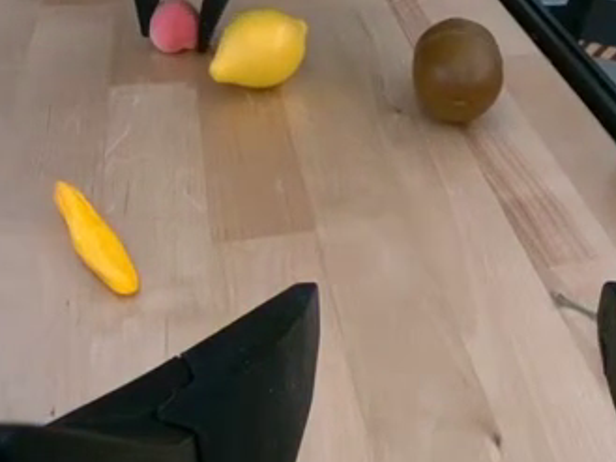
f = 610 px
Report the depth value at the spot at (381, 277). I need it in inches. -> about 10.3 in
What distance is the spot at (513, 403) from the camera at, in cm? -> about 21.8 cm
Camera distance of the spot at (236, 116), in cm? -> about 34.2 cm
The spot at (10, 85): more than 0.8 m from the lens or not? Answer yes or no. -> no
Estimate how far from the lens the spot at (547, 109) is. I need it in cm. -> about 35.5 cm
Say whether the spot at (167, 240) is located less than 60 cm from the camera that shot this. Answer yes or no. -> yes
